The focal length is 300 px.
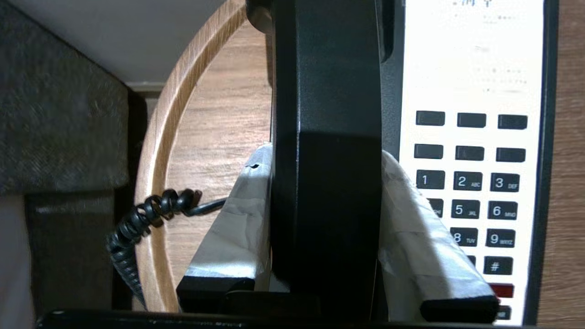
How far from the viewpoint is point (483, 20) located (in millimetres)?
173

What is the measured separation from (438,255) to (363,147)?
1.37 inches

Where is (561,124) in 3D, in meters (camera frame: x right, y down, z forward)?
(0.194, -0.032, 0.214)

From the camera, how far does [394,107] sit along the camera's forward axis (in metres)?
0.17

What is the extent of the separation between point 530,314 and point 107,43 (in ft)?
2.28

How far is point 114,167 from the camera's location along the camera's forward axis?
0.63m

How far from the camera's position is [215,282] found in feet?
0.20

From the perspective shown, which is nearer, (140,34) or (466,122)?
(466,122)

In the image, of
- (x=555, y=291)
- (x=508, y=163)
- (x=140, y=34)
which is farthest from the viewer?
(x=140, y=34)

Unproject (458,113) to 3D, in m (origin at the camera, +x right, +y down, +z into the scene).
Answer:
(0.096, -0.032, 0.172)

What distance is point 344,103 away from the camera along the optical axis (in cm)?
8.6

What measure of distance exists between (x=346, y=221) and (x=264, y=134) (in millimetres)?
135

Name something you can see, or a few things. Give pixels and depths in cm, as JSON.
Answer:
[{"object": "keys", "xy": [461, 181], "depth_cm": 17.2}, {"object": "phone handset", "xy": [327, 114], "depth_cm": 8.5}]

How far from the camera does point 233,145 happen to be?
21.0 cm

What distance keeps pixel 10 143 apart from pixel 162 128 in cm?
33.7

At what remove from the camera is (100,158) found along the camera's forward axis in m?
0.58

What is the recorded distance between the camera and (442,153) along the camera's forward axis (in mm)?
172

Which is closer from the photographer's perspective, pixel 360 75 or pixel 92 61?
pixel 360 75
